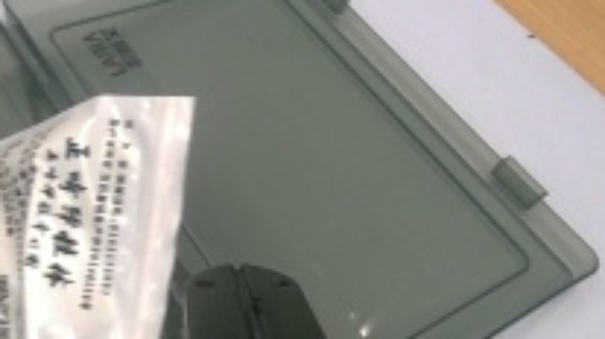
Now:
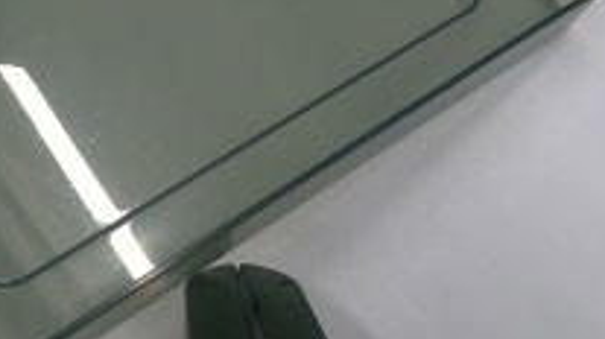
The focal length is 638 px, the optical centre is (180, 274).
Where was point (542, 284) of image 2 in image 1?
out of view
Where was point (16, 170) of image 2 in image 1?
hidden
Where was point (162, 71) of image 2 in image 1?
[355, 286]
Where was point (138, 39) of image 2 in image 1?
[341, 266]
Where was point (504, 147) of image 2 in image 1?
out of view
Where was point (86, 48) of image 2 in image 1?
[311, 267]
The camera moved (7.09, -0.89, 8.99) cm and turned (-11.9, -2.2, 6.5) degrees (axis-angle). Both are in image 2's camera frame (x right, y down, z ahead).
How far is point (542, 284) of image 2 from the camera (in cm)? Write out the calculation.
In image 1: out of view, so can't triangulate
Depth ≈ 11.2 cm
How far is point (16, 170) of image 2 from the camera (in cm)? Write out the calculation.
In image 1: hidden, so can't triangulate
Depth ≈ 12.2 cm
